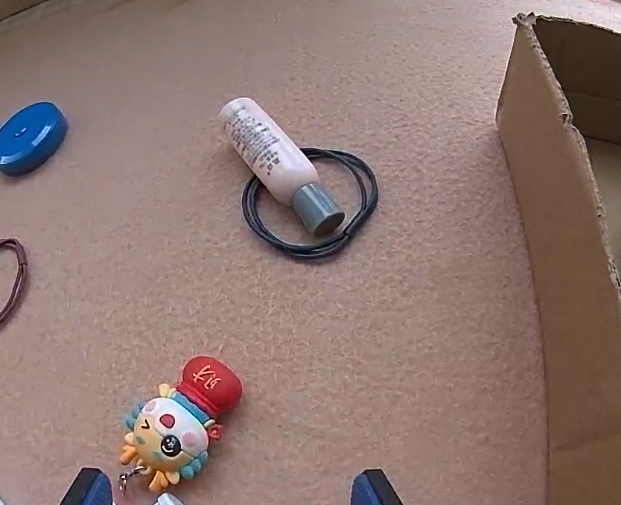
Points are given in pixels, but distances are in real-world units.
Q1. Please determine how far apart the point at 446,331 and the point at 7,43 are.
A1. 41.0 cm

Q2. Would you say the point at 446,331 or the point at 135,90 is farther from the camera?
A2. the point at 135,90

Q3. What is the distance between the camera and the point at 391,364?
A3. 15.5 cm

Q4. Pick the farther one: the point at 269,378 or the point at 275,1.
A4. the point at 275,1

Q5. So how far away from us is the point at 341,237 in this picture?
A5. 17.7 cm

Q6. Tell me how far into the scene the point at 7,43 sits, measured from the camera.
A6. 31.6 cm

